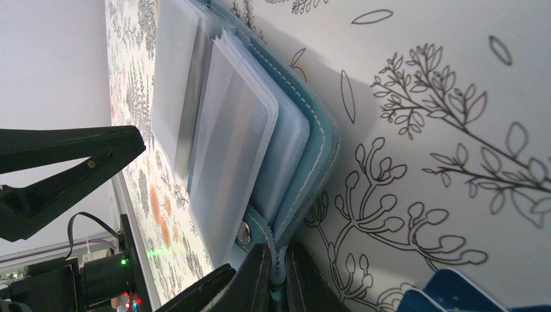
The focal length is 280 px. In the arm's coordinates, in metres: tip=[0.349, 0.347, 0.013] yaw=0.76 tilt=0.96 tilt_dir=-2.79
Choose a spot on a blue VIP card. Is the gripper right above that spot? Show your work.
Blue VIP card: pixel (450, 289)
Spot straight below the gripper: (295, 253)
Error right in the picture ≈ 0.050 m
Error up in the picture ≈ 0.012 m (measured parallel to the ground, though from here the point appears below the landing spot)
Picture right, in the arm's axes = (cos(yaw), sin(yaw)) = (cos(0.76), sin(0.76)) = (0.725, 0.689)
Picture up, in the arm's axes = (-sin(yaw), cos(yaw)) = (-0.689, 0.725)
Move = error right × picture right + error up × picture up = 0.050 × (0.725, 0.689) + 0.012 × (-0.689, 0.725) = (0.028, 0.043) m
Target = tip + move = (0.349, 0.347) + (0.028, 0.043) = (0.377, 0.390) m
Distance to move = √(0.028² + 0.043²) = 0.051 m
Lined up (within 0.02 m)? 0.051 ≥ 0.02, so no
